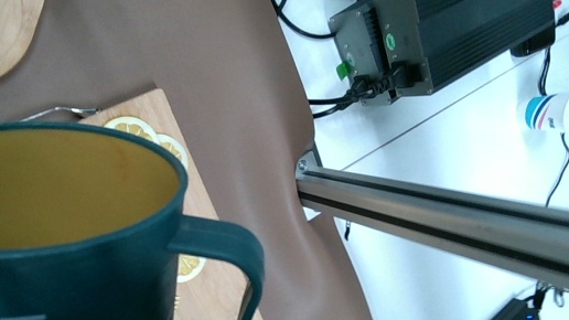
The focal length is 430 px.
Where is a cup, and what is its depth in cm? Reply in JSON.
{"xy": [561, 112], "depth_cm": 67.1}
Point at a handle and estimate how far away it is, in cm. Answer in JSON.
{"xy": [227, 242], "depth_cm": 11.4}
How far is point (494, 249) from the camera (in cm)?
30.5
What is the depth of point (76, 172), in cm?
14.4
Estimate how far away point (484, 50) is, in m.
0.492
